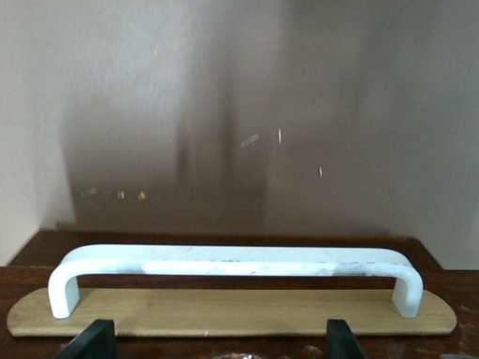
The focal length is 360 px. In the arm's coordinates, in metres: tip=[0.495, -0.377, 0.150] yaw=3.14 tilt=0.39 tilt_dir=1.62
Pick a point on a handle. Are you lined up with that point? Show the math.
Handle: at (95, 259)
Going straight down, the gripper lands at: (220, 328)
Offset right in the image ≈ -0.058 m
Offset up in the image ≈ 0.026 m
Image right, in the arm's axes = (cos(yaw), sin(yaw)) = (cos(3.14), sin(3.14)) = (-1.000, 0.002)
Image up, in the arm's axes = (-sin(yaw), cos(yaw)) = (-0.002, -1.000)
Move = offset right × image right + offset up × image up = -0.058 × (-1.000, 0.002) + 0.026 × (-0.002, -1.000) = (0.058, -0.026) m
Target = tip + move = (0.495, -0.377) + (0.058, -0.026) = (0.553, -0.403) m
Length of the move = √(0.058² + (-0.026)²) = 0.064 m
Lined up (within 0.02 m)? 0.064 ≥ 0.02, so no
